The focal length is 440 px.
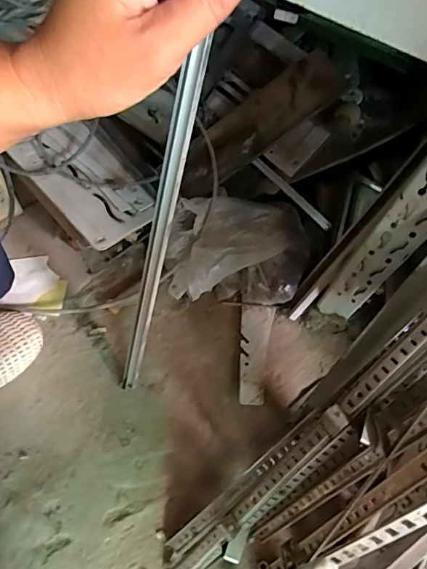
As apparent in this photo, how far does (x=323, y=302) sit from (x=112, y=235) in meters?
0.329

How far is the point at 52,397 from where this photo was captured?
25.42 inches

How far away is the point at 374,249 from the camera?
20.17 inches

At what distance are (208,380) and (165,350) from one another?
8.1cm

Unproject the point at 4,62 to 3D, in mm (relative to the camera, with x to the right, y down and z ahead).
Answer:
(-104, -110, 221)

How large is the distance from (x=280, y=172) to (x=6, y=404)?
1.818 feet

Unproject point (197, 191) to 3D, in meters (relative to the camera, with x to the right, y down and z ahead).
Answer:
(-0.024, -0.145, 0.695)

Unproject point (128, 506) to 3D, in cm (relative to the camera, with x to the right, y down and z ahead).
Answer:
(-11.3, 29.6, 59.1)

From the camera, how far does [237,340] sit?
0.695 m

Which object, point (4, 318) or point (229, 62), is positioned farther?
point (229, 62)

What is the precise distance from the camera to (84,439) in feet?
2.047

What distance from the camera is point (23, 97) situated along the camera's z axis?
0.724ft

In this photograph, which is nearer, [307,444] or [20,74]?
[20,74]

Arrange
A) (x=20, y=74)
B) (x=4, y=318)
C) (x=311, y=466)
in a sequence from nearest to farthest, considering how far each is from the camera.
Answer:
(x=20, y=74) < (x=311, y=466) < (x=4, y=318)

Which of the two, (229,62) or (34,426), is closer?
(34,426)

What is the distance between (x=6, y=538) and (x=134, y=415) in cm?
21.6

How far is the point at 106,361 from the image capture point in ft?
2.215

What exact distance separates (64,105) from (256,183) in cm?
54.9

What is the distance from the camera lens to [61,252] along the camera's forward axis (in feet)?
2.429

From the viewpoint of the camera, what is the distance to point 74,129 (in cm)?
71.3

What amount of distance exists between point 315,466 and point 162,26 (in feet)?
1.431

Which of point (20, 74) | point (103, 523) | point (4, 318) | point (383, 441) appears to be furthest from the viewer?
point (4, 318)

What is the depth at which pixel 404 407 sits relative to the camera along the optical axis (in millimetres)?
427
